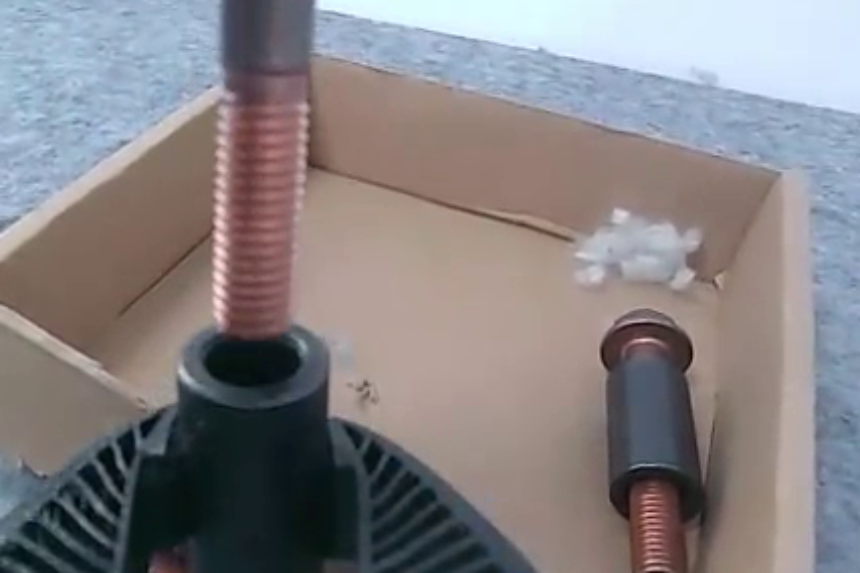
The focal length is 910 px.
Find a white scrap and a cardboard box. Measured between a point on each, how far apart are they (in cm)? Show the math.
White scrap: pixel (634, 247), depth ~ 25.7 cm
Cardboard box: pixel (29, 366), depth ~ 16.6 cm
Gap in the image plane ~ 14.4 cm
Depth gap = 25.7 - 16.6 = 9.1 cm
Total distance = sqrt(gap in the image plane**2 + depth gap**2) = sqrt(14.4**2 + 9.1**2) = 17.0 cm
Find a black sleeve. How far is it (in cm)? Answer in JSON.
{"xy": [251, 400], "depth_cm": 10.1}
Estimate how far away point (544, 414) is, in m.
0.213
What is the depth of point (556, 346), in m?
0.234
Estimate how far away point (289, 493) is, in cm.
10.7
